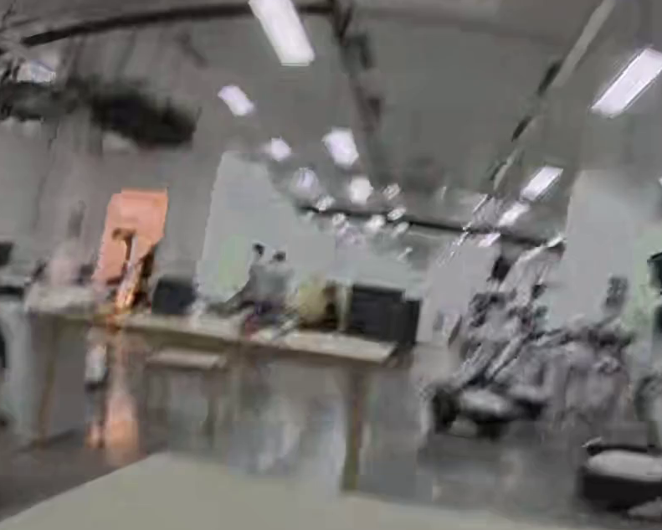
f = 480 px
please estimate depth for point (64, 198)
In cm, please.
=> 717 centimeters
Which of point (149, 450) and point (161, 247) is at the greater distance from the camera?
=> point (161, 247)
Depth reading at point (386, 459), in cm?
=> 291 centimeters
is point (9, 431) more distant from the lens than point (110, 427)
=> nope
How far is point (175, 157) from me, looking through this camera, in cm?
=> 742 centimeters
Using depth, how far is point (149, 450) from point (386, 459), in cm?
=> 151 centimeters
